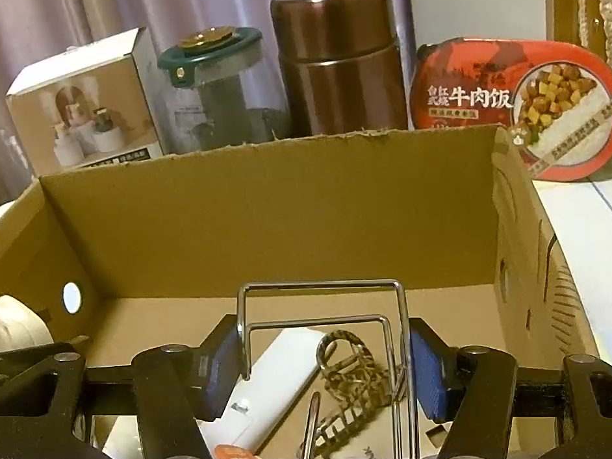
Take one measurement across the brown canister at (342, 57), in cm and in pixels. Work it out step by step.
Actual size ≈ 10.7 cm
Edge pixels: (281, 69), (398, 48)
Size in the image = √((398 - 281)² + (69 - 48)²) = 119 px
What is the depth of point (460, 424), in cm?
6.8
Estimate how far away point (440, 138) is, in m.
0.275
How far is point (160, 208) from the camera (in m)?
0.327
